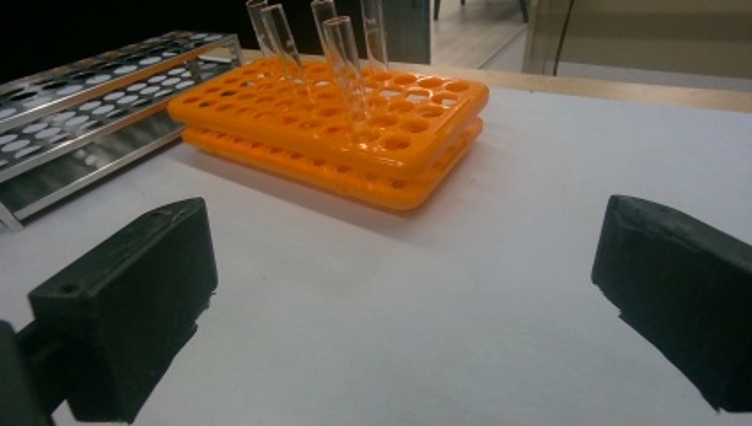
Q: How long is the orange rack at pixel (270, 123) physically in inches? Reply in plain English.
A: It's 9.5 inches long.
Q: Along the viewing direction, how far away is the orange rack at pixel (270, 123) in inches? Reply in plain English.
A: The depth is 10.7 inches.
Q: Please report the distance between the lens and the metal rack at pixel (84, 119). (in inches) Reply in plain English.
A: Roughly 12.7 inches from the viewpoint.
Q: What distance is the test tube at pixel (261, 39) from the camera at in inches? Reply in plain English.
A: 11.4 inches.
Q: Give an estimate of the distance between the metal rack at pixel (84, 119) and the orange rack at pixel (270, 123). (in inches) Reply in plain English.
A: The distance is about 7.1 inches.
